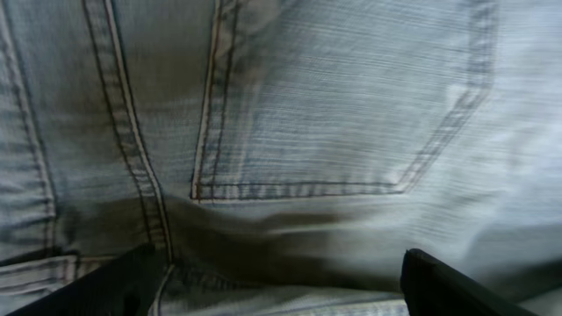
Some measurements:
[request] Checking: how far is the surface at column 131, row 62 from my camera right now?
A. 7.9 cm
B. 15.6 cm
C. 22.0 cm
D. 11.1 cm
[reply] D.
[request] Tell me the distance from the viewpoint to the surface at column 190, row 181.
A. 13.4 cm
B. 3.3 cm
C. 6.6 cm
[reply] A.
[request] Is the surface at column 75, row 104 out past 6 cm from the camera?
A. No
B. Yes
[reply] B.
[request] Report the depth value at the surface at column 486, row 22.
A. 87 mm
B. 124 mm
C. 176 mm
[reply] B.
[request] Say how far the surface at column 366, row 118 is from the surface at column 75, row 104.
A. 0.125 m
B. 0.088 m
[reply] A.
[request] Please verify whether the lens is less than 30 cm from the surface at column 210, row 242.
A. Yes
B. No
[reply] A.
